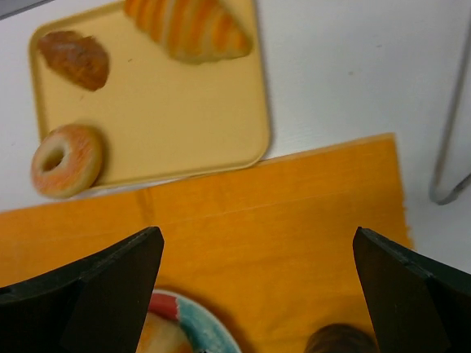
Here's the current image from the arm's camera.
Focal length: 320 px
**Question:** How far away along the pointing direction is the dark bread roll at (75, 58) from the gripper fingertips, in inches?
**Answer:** 11.4 inches along the approach axis.

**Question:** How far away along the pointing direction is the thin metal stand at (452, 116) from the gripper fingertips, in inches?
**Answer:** 6.8 inches along the approach axis.

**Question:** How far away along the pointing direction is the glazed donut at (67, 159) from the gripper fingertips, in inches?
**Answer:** 7.4 inches along the approach axis.

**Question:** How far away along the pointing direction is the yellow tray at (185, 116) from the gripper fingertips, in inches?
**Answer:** 9.0 inches along the approach axis.

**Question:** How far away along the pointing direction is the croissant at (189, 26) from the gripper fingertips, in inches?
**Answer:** 10.1 inches along the approach axis.

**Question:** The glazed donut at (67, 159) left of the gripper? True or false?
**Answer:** true

